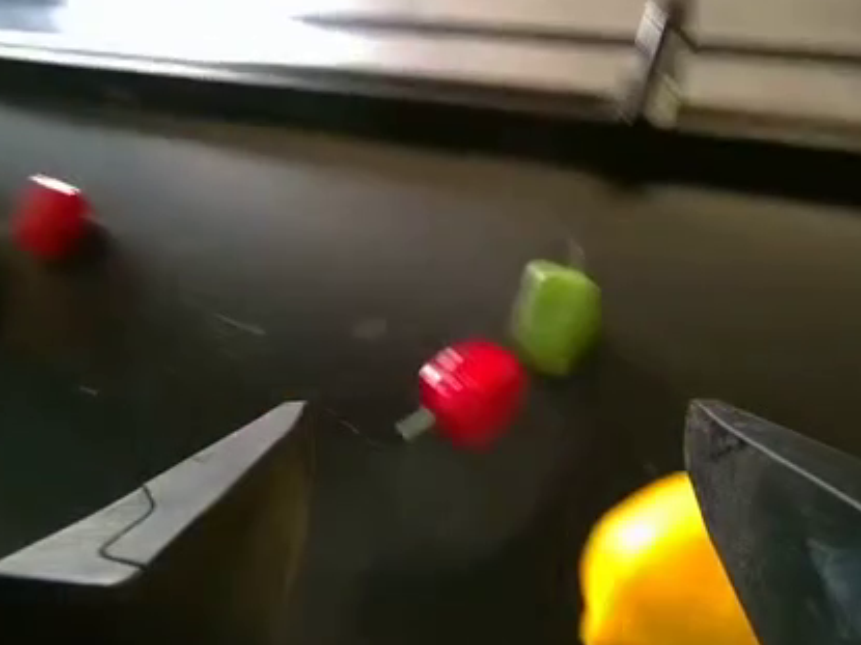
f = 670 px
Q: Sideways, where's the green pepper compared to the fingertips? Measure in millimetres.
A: 27 to the right
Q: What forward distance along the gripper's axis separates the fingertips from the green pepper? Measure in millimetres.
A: 123
